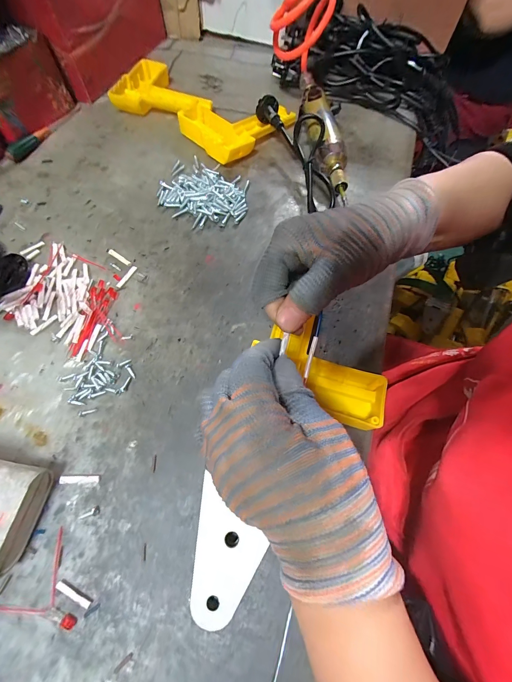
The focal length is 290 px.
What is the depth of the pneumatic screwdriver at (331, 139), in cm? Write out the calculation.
Opposite edges: (302, 76), (346, 192)
Actual size across the line of sight ≈ 16.9 cm
Size in pixels = √((346 - 302)² + (192 - 76)²) = 124 px
Depth = focal length · actual size / size in pixels = 290 · 16.9 / 124 = 39.5 cm
